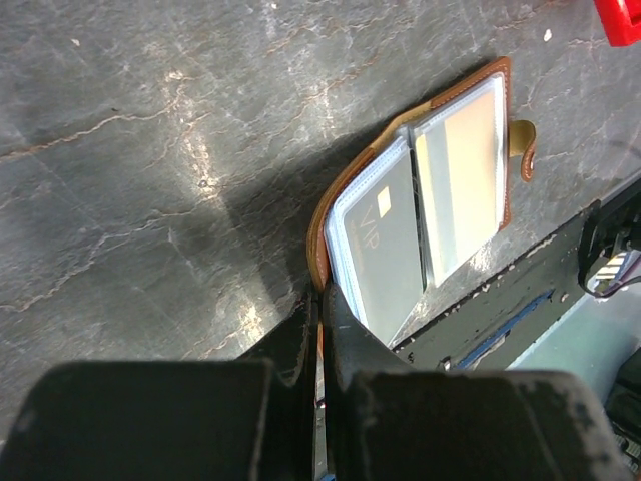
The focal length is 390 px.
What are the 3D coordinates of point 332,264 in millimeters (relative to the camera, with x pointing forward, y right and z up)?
(140, 2, -8)

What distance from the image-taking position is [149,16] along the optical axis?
0.343ft

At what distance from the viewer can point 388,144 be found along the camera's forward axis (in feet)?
0.52

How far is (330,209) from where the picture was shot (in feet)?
0.44

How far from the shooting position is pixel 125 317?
13.0cm

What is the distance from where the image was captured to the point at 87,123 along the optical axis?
0.10 meters

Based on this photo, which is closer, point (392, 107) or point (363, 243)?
point (363, 243)

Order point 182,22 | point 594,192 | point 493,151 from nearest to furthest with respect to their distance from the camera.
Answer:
point 182,22, point 493,151, point 594,192

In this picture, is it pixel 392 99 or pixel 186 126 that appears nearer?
pixel 186 126

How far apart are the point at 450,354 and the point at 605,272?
0.26 meters

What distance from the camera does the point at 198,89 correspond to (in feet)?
0.39

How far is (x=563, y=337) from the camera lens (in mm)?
429

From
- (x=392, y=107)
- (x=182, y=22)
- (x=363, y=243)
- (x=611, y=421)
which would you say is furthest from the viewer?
(x=611, y=421)

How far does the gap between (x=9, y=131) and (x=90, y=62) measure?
0.03m

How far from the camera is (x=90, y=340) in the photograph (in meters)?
0.13

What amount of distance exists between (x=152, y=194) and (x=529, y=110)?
0.22 meters

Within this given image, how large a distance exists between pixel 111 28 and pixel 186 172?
0.04 m

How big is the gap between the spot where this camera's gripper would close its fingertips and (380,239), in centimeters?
3.1

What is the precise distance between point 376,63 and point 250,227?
8.1cm

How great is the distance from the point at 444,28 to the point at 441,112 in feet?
0.12

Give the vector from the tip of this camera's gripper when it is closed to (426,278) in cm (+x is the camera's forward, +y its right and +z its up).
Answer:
(4.7, 5.2, 0.1)

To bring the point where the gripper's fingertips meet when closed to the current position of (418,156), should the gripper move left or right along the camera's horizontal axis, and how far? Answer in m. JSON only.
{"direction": "right", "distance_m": 0.041}

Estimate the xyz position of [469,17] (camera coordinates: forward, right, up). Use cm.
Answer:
(17.6, 6.5, 10.1)

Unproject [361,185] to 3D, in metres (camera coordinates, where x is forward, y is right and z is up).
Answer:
(0.141, 0.012, 0.020)

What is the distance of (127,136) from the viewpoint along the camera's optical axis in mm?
112

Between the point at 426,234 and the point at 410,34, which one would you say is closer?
the point at 410,34

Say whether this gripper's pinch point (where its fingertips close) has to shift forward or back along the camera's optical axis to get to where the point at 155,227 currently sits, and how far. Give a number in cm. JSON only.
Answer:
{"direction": "back", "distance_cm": 2.4}
